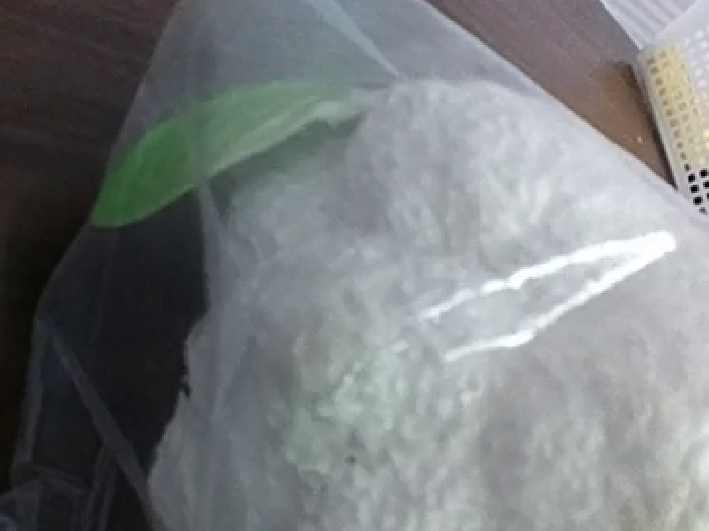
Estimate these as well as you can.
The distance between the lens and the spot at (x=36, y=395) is 0.112 meters.
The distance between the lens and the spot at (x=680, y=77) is 0.530 meters.
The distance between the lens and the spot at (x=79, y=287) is 0.123 meters.
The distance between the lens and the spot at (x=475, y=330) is 0.079 meters.
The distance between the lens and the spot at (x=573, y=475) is 0.071 meters.
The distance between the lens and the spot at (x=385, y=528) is 0.072 meters.
